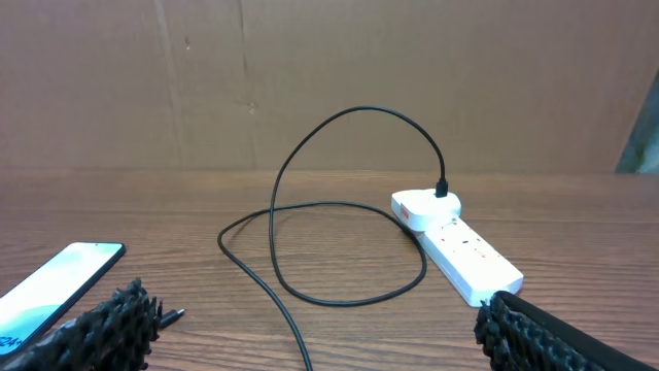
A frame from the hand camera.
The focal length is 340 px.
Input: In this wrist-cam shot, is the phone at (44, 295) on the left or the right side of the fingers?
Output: Left, judging by the image.
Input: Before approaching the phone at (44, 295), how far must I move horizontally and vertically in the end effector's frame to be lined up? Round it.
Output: Move the gripper 29 centimetres to the left and 17 centimetres down.
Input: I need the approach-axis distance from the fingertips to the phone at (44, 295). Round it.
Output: That'd be 19 centimetres.
